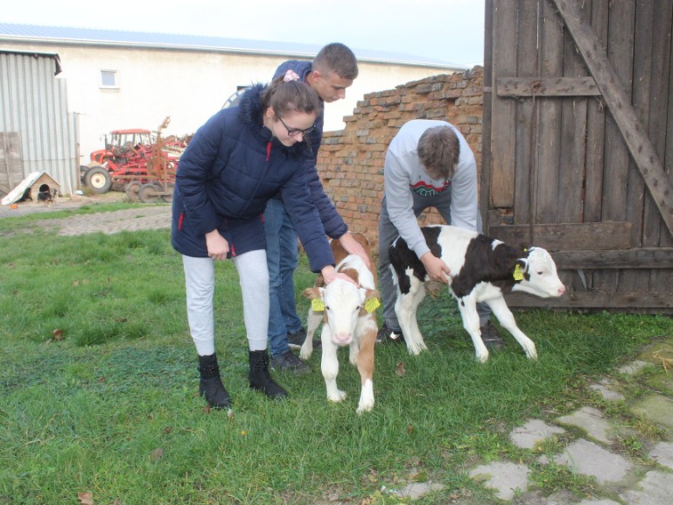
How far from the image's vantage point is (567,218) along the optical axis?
531 centimetres

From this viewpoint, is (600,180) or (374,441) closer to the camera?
(374,441)

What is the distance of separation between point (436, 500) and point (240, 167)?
6.62ft

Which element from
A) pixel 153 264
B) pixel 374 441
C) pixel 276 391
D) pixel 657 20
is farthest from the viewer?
pixel 153 264

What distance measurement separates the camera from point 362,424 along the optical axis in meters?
3.39

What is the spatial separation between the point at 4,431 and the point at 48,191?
17.1 metres

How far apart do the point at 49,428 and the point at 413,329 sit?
2.62 meters

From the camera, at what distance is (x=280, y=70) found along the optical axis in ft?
13.7

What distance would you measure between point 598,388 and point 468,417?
1.02 metres

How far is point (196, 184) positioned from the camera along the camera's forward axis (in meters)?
3.45

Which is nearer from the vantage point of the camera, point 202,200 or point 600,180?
point 202,200

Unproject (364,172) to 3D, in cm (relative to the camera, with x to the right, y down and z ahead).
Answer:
(37, -108, 826)

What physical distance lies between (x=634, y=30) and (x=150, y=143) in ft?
65.6

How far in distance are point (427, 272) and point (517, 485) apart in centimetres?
196

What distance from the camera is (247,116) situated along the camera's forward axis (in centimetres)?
340

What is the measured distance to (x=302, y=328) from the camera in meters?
5.14

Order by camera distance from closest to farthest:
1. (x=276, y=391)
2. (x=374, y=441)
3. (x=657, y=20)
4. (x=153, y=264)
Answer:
(x=374, y=441) < (x=276, y=391) < (x=657, y=20) < (x=153, y=264)

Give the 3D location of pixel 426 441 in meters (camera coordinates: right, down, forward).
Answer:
(0.47, 0.99, 3.23)

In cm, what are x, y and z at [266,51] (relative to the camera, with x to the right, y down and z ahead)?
(-316, -905, 2760)

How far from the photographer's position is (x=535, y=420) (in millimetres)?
3499

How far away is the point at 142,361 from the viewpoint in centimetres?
463

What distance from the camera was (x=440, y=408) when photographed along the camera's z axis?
11.6 feet
